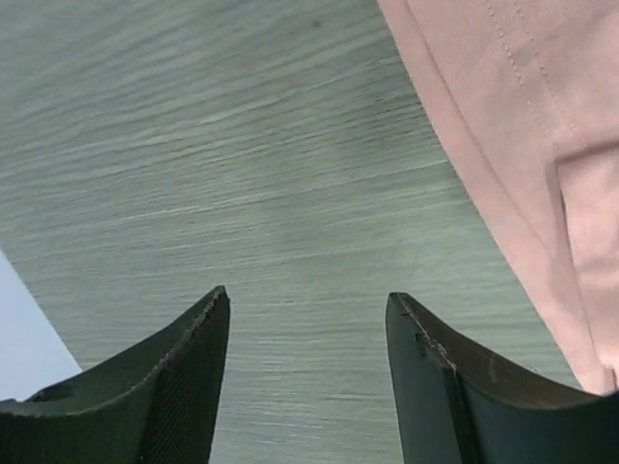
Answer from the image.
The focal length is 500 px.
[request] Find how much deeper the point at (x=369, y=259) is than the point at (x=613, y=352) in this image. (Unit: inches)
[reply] 1.3 inches
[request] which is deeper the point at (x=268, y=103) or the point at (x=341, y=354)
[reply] the point at (x=341, y=354)
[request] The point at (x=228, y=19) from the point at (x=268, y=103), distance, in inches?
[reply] 1.2 inches
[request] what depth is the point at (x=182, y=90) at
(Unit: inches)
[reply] 7.8 inches
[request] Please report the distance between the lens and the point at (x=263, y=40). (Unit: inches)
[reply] 6.9 inches
